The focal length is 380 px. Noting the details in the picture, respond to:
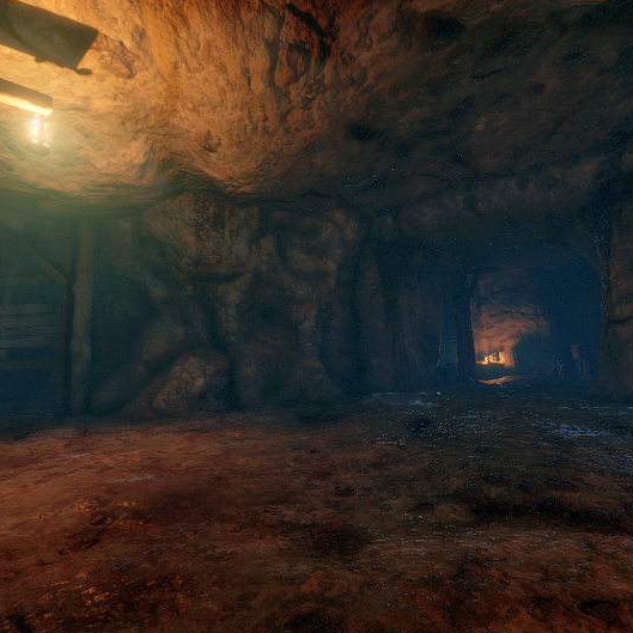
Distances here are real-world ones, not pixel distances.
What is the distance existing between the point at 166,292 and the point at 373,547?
367 inches

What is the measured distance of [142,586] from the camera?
70.7 inches

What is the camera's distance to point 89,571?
1.96m

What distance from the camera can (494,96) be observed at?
20.4 ft

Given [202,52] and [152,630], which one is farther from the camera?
[202,52]

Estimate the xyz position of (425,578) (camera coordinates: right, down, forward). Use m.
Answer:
(0.47, 1.14, 1.73)

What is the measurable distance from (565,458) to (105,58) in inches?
272

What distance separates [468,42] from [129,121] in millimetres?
5015

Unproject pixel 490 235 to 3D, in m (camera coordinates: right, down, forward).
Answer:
(5.03, -2.39, 11.28)

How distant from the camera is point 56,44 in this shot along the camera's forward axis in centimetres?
446

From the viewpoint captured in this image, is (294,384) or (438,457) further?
(294,384)

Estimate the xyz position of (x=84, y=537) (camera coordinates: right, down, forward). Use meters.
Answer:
(-1.45, 1.37, 2.38)

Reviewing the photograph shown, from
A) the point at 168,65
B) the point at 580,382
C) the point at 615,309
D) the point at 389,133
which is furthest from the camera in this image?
the point at 580,382

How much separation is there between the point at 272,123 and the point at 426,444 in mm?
4949

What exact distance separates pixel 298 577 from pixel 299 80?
18.1 ft

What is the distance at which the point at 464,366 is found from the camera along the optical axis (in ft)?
46.7

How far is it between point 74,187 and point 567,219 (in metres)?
11.6

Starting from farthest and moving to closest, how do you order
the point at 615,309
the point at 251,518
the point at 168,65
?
the point at 615,309 → the point at 168,65 → the point at 251,518

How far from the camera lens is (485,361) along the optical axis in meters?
18.2

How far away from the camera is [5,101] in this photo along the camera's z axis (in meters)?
4.01

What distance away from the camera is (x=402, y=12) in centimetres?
430

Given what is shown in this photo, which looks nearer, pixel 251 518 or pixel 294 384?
pixel 251 518

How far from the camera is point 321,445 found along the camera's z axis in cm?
457
